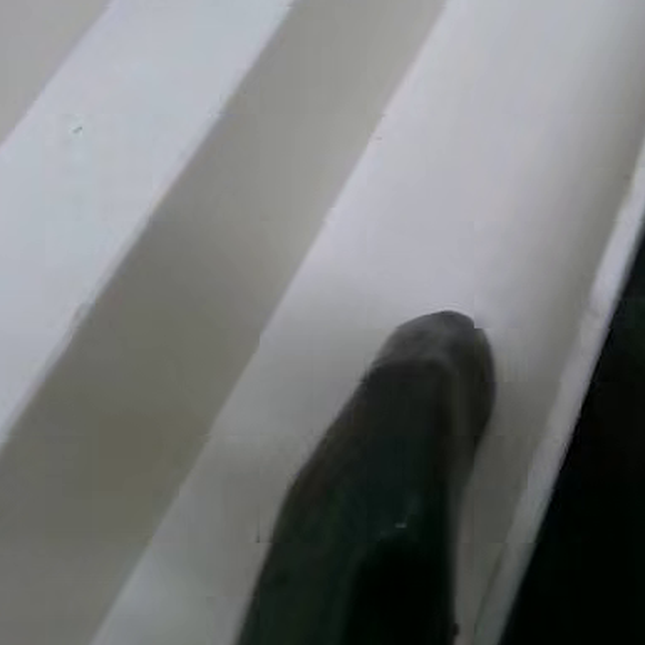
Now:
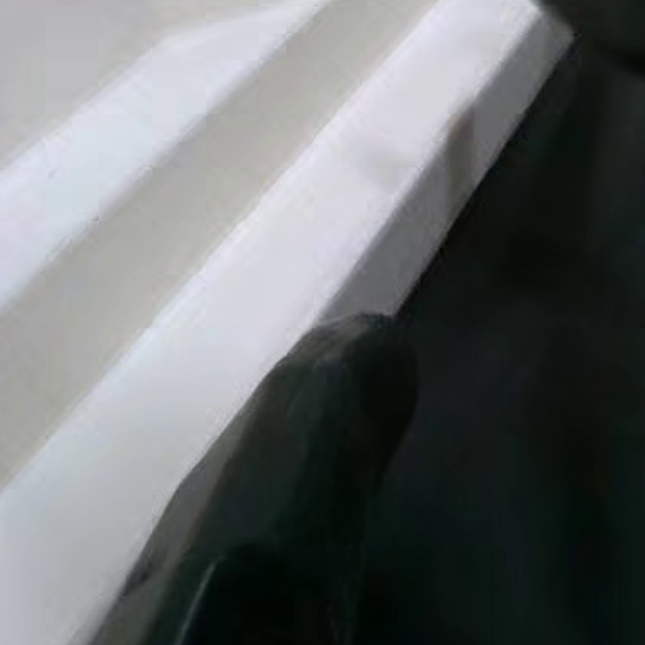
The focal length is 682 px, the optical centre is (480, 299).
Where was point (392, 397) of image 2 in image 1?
on the gripper
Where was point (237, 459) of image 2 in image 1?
on the gripper
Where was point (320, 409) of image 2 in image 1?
on the gripper
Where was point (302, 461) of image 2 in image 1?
on the gripper
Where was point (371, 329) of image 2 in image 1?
on the gripper
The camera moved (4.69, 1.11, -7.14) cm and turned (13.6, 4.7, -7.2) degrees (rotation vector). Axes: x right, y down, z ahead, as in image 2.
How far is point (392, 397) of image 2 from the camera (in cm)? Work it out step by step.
Match in image 1: it moves with the camera, so can't triangulate
Depth by eye ≈ 9.0 cm
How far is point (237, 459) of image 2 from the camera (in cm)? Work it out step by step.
Match in image 1: it moves with the camera, so can't triangulate
Depth by eye ≈ 6.2 cm
